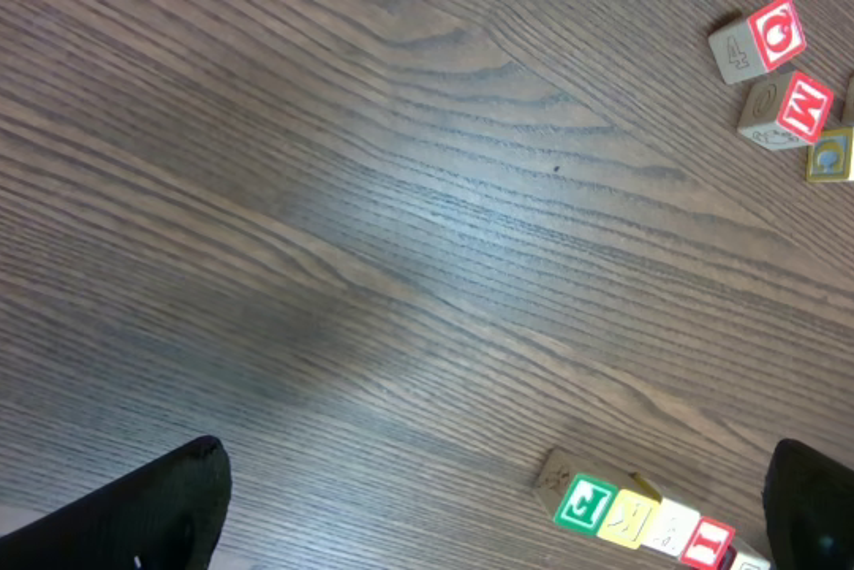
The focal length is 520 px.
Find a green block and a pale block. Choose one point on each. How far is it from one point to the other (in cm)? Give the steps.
Green block: pixel (592, 493), depth ≈ 27.2 cm
Pale block: pixel (785, 111), depth ≈ 27.3 cm
Gap across the image ≈ 22.8 cm
Depth gap = 27.3 - 27.2 = 0.1 cm
Straight-line distance = √(gap across the image² + depth gap²) = √(22.8² + 0.1²) = 22.8 cm
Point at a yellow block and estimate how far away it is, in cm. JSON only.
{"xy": [631, 515], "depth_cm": 28.1}
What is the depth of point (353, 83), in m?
0.24
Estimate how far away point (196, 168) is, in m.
0.22
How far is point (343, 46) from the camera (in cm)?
23.4
